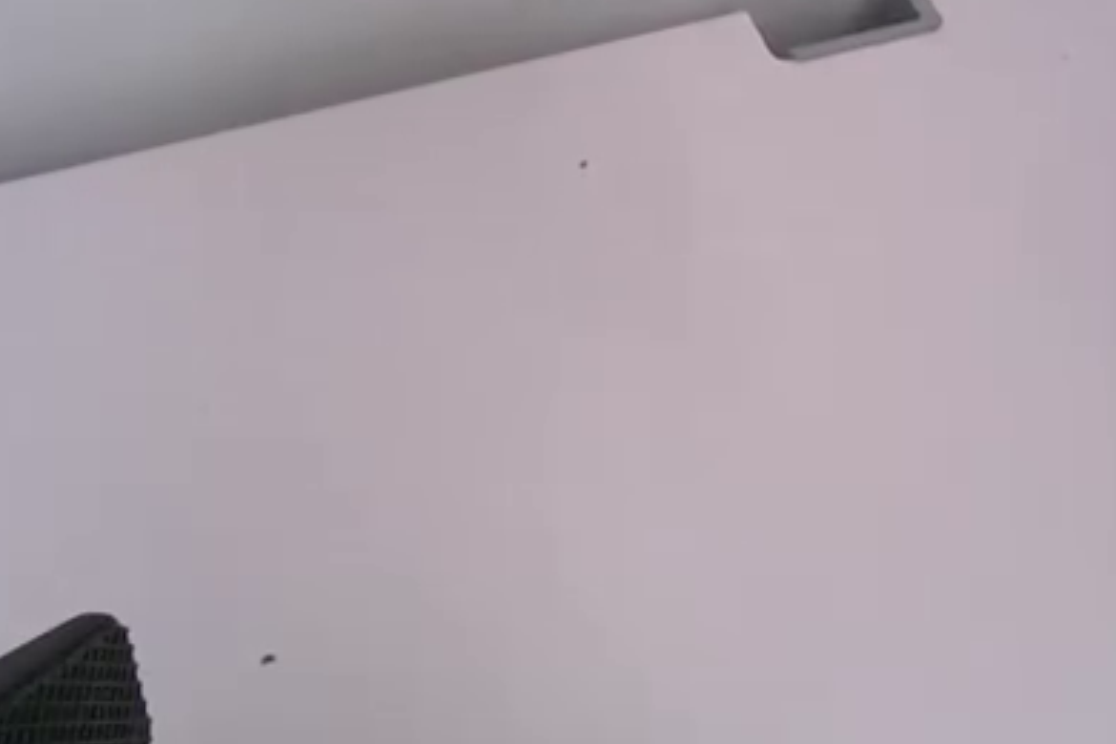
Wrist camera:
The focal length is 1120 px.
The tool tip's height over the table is 183 mm.
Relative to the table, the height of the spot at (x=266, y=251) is 0 mm.
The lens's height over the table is 280 mm.
